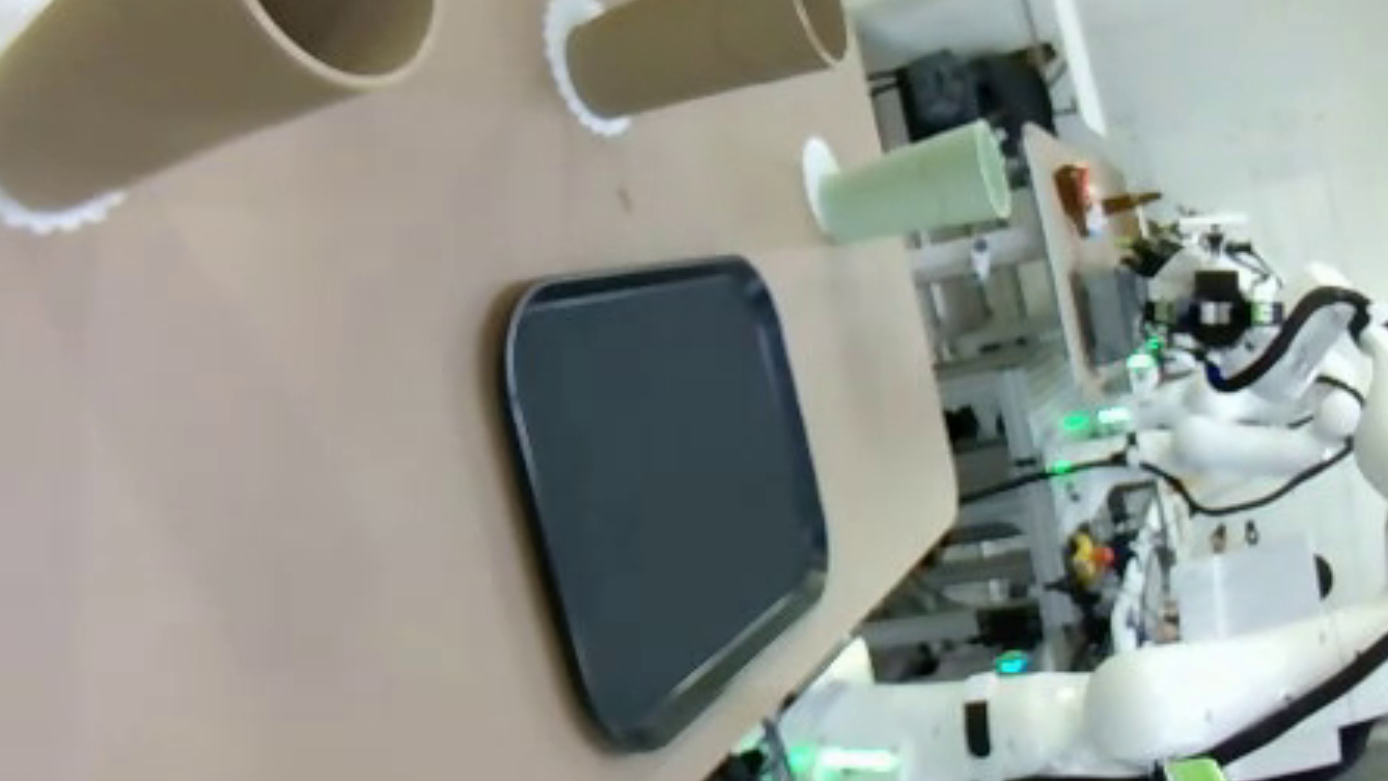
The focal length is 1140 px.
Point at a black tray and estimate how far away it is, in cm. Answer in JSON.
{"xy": [661, 452], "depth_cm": 68.9}
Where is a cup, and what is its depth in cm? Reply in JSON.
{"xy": [241, 45], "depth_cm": 25.1}
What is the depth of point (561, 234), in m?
0.63
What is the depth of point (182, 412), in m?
0.38
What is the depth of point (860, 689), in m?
1.16
